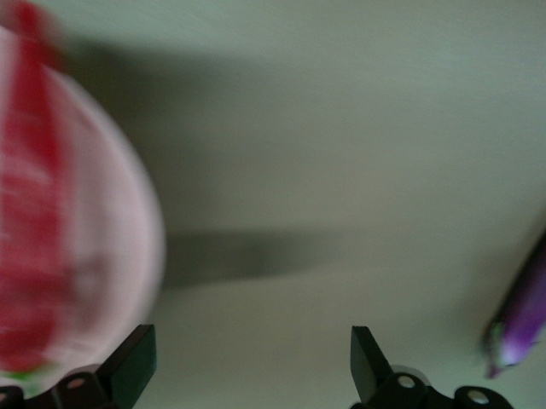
[request] which one is more distant the chili at pixel (30, 247) or pixel (375, 84)
[reply] pixel (375, 84)
[request] Identify the one closer to the camera: pixel (405, 131) or pixel (137, 195).
[reply] pixel (137, 195)
[request] Need depth of pixel (489, 191) from the camera. Measure in cm. Leave out the unit.
[reply] 27.7
[request] How much distance separates the camera from pixel (232, 332)? Measure in cm. Leave out the unit.
[reply] 23.9
[request] So how far is pixel (489, 191) from the chili at pixel (30, 247)? Measure in cm. Leave out the unit.
[reply] 31.7
[request] In three-dimensional space, how far apart are pixel (449, 44) and pixel (405, 131)? Measure in cm. Leave out the unit.
[reply] 5.8
